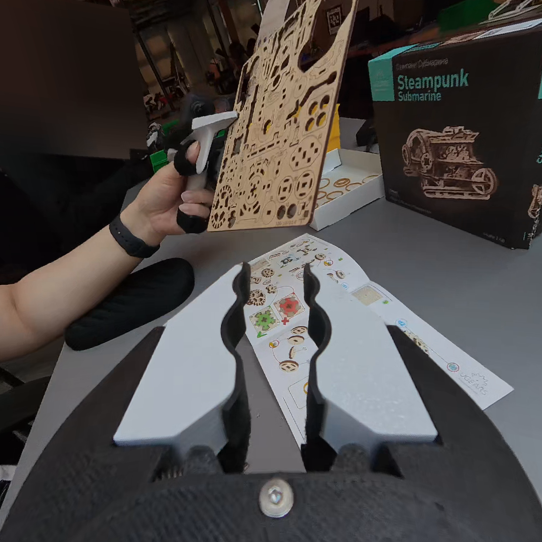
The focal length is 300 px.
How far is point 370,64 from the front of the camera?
0.341 meters

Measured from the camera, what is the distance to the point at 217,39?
5286 millimetres

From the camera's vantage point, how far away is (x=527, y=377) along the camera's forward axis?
18.8 centimetres

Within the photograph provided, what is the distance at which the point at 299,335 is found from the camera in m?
0.277

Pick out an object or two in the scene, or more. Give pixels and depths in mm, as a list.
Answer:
- grey table [502,300]: 240 mm
- instruction sheet [400,309]: 266 mm
- dark model kit box [464,142]: 276 mm

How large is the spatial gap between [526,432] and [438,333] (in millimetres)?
85

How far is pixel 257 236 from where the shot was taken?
0.482m

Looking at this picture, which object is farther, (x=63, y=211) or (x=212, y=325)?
(x=63, y=211)

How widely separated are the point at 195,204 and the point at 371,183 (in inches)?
9.65

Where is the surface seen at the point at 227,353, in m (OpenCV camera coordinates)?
(-0.012, 0.024, 0.083)

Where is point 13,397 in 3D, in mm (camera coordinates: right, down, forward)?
(-443, 221, 515)

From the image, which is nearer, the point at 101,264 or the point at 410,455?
the point at 410,455

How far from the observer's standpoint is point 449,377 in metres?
0.073

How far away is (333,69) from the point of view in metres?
0.196

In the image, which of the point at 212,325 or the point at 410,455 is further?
the point at 212,325

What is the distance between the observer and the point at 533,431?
164 mm

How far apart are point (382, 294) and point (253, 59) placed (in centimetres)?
26.6

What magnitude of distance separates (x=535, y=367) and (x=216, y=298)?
0.729ft
